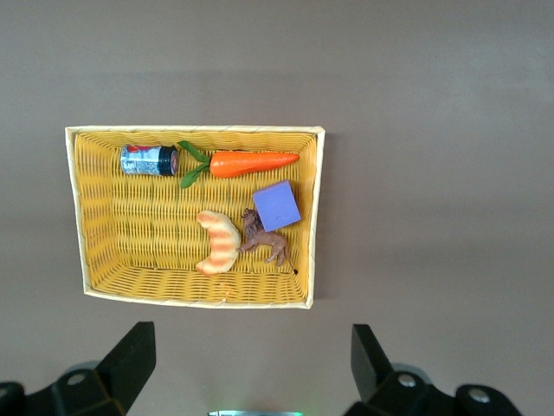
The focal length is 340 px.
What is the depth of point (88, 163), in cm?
54.1
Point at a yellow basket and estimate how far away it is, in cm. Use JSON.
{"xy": [143, 242], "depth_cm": 60.2}
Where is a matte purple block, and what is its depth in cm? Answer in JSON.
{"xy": [275, 204], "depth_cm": 51.7}
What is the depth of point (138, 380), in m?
0.132
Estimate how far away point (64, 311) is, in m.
0.638
